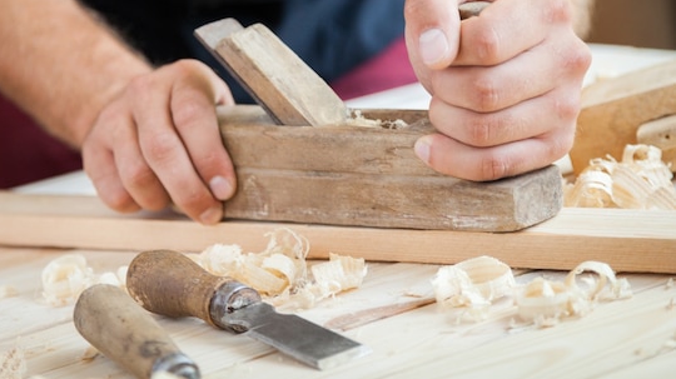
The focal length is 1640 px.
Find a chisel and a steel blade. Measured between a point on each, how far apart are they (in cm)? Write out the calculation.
Chisel: pixel (232, 308), depth: about 75.3 cm
Steel blade: pixel (294, 335), depth: about 72.5 cm
Offset in the image plane: about 3.0 cm
Depth offset = 75.3 - 72.5 = 2.8 cm
Straight-line distance = sqrt(offset in the image plane^2 + depth offset^2) = sqrt(3.0^2 + 2.8^2) = 4.1 cm
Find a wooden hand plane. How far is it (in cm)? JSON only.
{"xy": [348, 154], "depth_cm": 84.1}
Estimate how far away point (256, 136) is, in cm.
87.2
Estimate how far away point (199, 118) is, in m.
0.888
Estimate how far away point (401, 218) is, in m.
0.841
